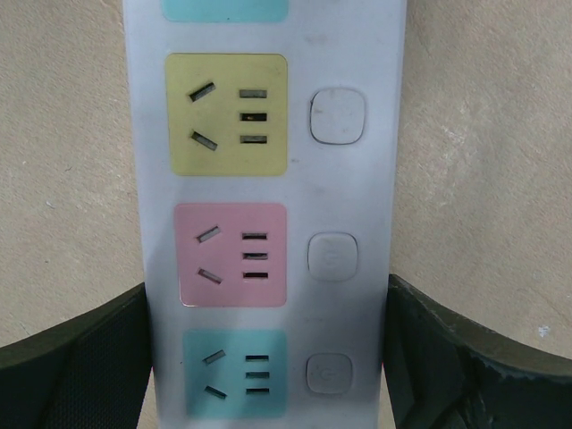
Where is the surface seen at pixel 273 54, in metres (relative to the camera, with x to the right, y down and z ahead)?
(-0.004, -0.044, 0.107)

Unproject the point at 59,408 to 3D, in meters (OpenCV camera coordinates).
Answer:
(-0.044, 0.038, 0.075)

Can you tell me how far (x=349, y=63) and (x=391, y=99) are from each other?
0.051ft

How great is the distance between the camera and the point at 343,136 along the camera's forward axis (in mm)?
111

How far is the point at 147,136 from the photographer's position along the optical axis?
0.113 metres

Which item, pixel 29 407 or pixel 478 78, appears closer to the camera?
pixel 29 407

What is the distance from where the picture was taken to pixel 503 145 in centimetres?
14.0

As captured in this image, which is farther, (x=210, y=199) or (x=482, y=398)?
(x=210, y=199)

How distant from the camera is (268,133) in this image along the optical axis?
111 millimetres

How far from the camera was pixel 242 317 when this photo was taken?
0.398 ft

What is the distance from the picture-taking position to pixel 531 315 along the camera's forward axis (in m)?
0.155

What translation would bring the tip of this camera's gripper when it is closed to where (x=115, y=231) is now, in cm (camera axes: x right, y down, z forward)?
(-6.1, -1.9, 0.0)

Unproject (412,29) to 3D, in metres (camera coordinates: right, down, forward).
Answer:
(0.044, -0.064, 0.132)

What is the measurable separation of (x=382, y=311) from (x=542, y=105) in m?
0.096

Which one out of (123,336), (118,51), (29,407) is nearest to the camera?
(29,407)

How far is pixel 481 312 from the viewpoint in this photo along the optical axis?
155 mm

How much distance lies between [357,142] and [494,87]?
6.5cm

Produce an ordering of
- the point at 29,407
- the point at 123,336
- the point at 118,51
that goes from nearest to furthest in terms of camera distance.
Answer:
the point at 29,407
the point at 123,336
the point at 118,51

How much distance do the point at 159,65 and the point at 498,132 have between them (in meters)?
0.119

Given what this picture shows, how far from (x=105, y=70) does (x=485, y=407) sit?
0.488ft

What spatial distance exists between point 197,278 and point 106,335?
0.103 feet

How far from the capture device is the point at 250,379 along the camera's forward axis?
12.6cm

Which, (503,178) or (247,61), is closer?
(247,61)

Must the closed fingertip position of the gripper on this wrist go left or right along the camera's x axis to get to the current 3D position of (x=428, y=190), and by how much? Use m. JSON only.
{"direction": "right", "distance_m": 0.058}

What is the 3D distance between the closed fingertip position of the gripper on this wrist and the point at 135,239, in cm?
5.6

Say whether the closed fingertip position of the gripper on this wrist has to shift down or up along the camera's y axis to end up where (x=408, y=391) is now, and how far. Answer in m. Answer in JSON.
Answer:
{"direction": "down", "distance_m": 0.027}

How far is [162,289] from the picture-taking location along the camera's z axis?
0.395ft
